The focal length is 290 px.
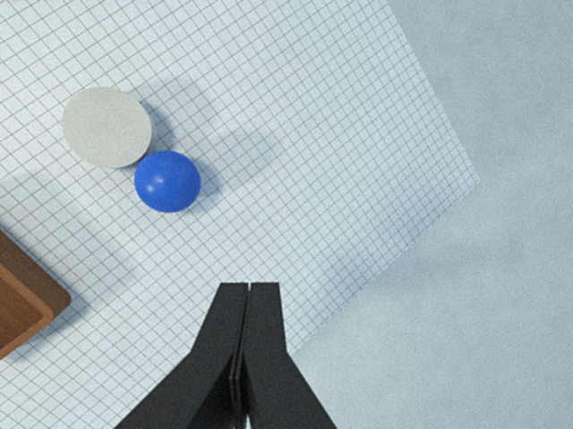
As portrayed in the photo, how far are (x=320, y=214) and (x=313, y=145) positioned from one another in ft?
0.20

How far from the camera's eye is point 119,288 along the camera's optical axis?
0.717 feet

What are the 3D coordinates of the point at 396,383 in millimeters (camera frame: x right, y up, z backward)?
(480, -742, -1268)

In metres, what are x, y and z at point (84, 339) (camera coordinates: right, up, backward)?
(-0.150, -0.093, -0.216)

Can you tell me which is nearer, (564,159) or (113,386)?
(113,386)

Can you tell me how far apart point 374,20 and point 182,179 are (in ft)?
0.70

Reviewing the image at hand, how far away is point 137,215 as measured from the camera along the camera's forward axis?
0.710 ft

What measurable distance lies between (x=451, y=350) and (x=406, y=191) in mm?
1398

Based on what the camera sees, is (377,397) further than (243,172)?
Yes

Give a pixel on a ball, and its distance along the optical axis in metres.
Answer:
(167,181), 0.180 metres

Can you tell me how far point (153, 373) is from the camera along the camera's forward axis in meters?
0.23

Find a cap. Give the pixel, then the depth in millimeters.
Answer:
(108, 128), 184 millimeters

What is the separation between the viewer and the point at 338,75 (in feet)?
0.81

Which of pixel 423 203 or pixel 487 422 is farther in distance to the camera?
pixel 487 422

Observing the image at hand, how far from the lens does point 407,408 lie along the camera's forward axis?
1.30 meters

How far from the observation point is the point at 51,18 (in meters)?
0.19

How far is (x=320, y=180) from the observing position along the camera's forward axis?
0.25m

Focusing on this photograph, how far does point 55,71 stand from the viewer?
19.3 centimetres

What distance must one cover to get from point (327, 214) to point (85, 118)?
18.9 centimetres
